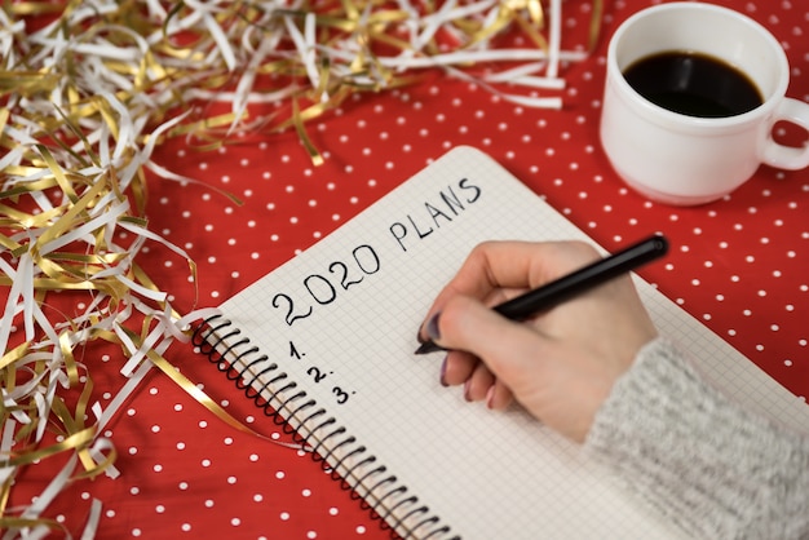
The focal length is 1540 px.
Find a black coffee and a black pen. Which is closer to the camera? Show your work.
Black coffee: pixel (693, 84), depth ~ 81.9 cm
Black pen: pixel (574, 282), depth ~ 68.4 cm
Compare the depths: 68.4 < 81.9
Answer: black pen
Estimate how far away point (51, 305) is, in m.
0.799
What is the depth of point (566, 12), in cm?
91.9
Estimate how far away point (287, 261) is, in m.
0.801
